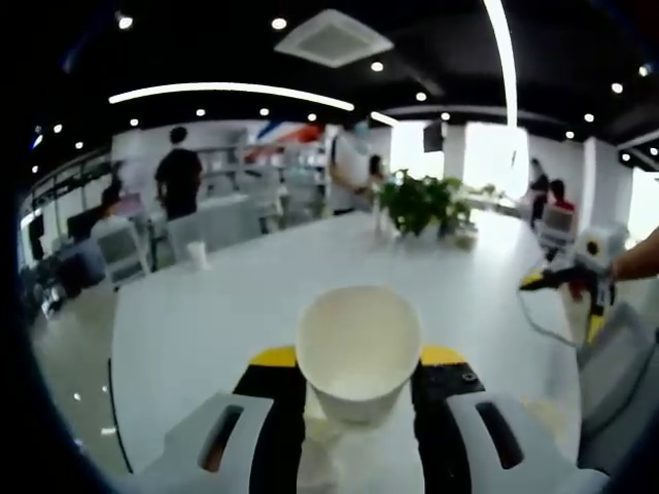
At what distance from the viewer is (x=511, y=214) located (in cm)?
257.2

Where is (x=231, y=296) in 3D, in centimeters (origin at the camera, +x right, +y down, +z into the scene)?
(-31.0, 11.2, 50.0)

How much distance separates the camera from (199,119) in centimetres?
315.3

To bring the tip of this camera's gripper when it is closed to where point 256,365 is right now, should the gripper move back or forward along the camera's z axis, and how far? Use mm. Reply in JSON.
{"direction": "back", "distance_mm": 38}

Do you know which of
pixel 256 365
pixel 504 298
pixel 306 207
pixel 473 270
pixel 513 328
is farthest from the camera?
pixel 306 207

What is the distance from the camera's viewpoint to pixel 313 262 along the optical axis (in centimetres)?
70.1

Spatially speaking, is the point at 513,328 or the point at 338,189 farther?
the point at 338,189

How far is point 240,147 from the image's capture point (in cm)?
411.4

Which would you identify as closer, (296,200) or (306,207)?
(306,207)

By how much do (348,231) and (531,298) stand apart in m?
0.818

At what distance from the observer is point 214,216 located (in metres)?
0.807

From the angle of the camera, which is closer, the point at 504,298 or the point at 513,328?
the point at 513,328

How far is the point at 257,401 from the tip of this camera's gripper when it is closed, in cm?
7.0

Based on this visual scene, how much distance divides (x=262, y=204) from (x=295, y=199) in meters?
0.466

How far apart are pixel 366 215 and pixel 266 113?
185.62 inches

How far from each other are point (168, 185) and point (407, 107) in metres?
4.847

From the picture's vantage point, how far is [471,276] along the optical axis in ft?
1.980

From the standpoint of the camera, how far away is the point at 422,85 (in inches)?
122.80

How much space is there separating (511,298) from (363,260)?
1.561ft

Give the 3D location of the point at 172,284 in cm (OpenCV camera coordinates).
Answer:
(-57.6, 10.0, 52.9)

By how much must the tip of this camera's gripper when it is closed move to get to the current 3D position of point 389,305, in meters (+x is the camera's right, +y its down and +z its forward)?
(0.023, -0.023, -0.013)

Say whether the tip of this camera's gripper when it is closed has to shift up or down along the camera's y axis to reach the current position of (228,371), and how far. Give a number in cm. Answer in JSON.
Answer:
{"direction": "down", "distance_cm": 14.7}

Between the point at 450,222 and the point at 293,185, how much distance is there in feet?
7.911

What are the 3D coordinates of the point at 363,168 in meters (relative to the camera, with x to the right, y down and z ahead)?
(0.096, -0.633, 1.549)

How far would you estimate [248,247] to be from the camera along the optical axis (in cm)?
83.8

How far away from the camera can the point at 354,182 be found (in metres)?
1.531

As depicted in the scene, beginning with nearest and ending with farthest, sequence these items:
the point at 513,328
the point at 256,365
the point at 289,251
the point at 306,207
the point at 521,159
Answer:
the point at 256,365
the point at 513,328
the point at 289,251
the point at 306,207
the point at 521,159
